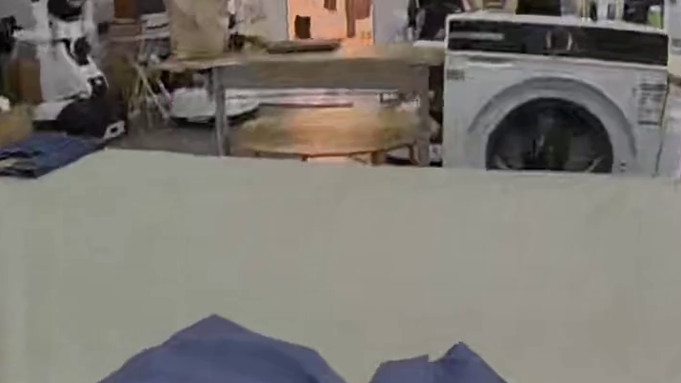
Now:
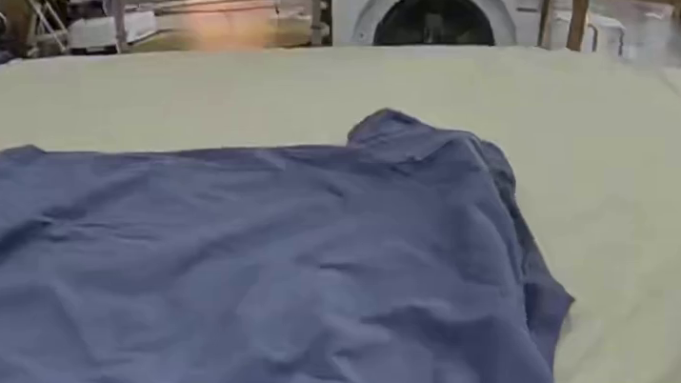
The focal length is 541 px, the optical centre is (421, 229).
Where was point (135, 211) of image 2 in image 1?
out of view
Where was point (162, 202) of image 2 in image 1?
out of view
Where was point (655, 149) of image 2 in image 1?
out of view
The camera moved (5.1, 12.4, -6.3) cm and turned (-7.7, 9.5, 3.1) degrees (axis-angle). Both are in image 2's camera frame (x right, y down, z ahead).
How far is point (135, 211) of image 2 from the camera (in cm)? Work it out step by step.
In image 1: out of view, so can't triangulate
Estimated depth ≈ 42.2 cm
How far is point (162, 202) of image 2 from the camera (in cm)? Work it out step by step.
In image 1: out of view, so can't triangulate
Estimated depth ≈ 43.6 cm
